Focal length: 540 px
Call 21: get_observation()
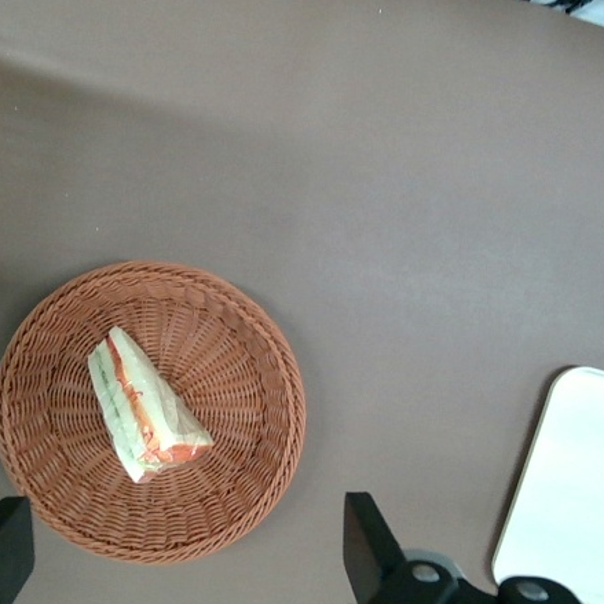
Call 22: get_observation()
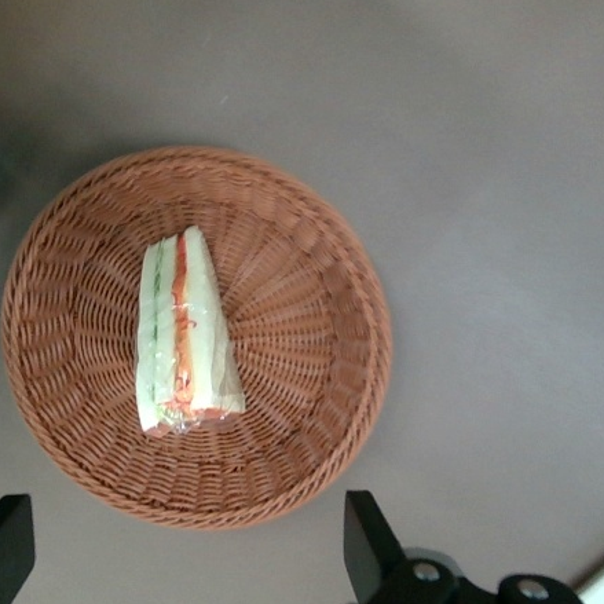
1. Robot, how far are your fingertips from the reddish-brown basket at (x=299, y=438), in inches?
11.2 inches
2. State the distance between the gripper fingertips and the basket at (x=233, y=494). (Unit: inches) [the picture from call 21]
15.8 inches
